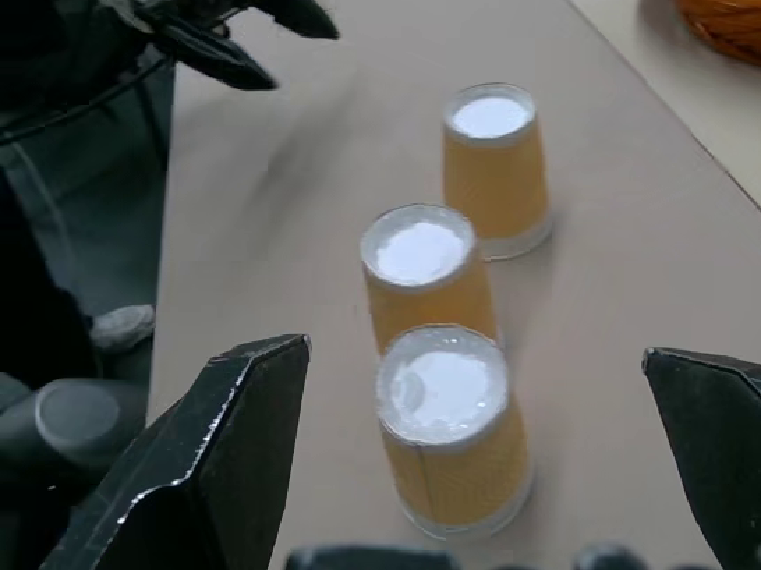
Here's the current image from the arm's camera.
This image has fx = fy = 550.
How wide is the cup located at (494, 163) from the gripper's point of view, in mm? 59 millimetres, roughly.
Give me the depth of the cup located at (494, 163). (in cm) Estimated at 30.0 centimetres.
